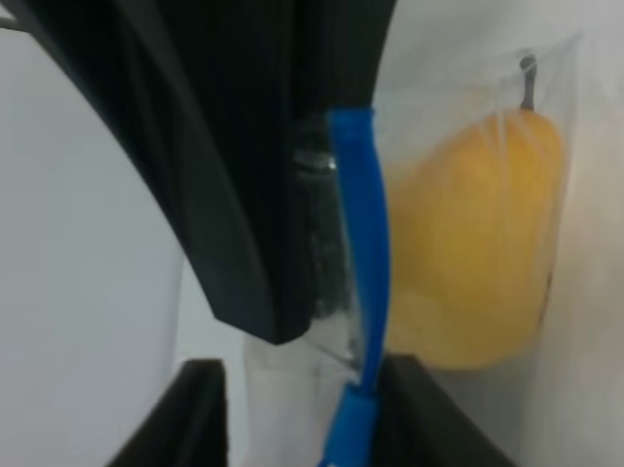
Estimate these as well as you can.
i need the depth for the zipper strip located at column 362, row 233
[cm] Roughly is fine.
Depth: 11 cm.
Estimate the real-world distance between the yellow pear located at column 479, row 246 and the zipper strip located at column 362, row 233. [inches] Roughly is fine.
approx 6 in
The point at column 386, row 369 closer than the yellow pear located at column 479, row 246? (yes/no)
yes
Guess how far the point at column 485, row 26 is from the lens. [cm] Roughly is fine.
Around 33 cm.
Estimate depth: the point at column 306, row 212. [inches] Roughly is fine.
Maybe 5 in.
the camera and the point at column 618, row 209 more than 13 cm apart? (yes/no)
yes
